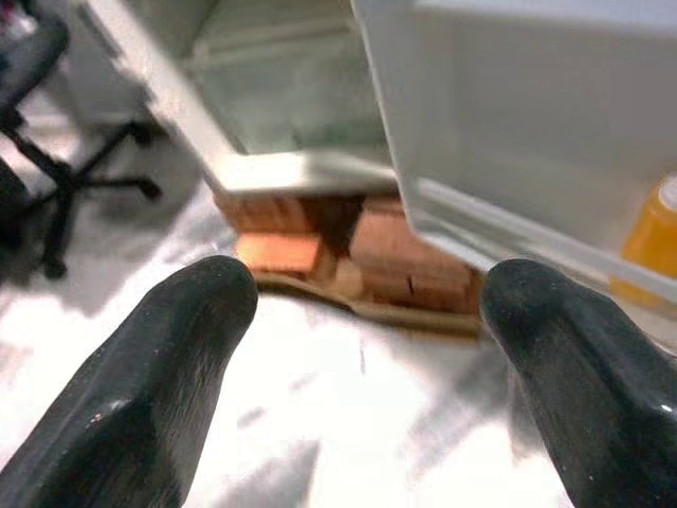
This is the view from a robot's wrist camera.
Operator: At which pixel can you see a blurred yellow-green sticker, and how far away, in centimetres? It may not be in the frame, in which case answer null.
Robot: null
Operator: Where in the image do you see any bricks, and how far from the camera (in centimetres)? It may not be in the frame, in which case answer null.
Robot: (x=317, y=239), 95.9 cm
